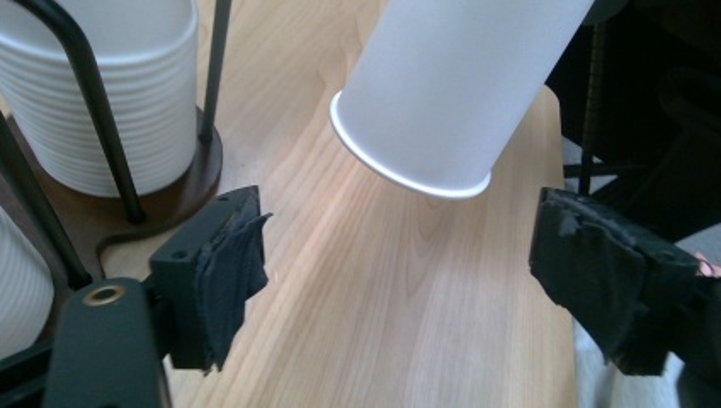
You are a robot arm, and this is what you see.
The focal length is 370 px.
Pick the farther one: the spot at (x=281, y=332) or the spot at (x=82, y=111).

spot at (x=281, y=332)

What distance separates the spot at (x=162, y=308) from the camera (millimetres)?

64

How far does the spot at (x=312, y=354) lie from the point of view of this shot (millimetres)?

192

The spot at (x=502, y=279) or the spot at (x=33, y=249): which one is farther away from the camera?

spot at (x=502, y=279)

the depth at the spot at (x=339, y=152) (millimetres)?

275

